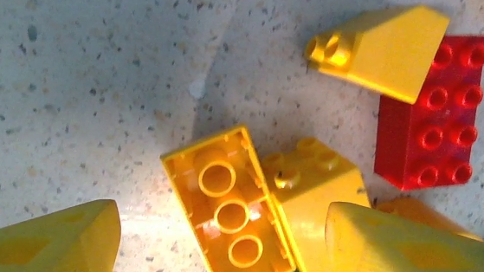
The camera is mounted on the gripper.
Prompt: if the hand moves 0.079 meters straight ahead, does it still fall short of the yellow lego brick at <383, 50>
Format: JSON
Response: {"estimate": false}

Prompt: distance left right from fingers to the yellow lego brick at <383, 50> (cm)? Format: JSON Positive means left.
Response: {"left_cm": -5.3}

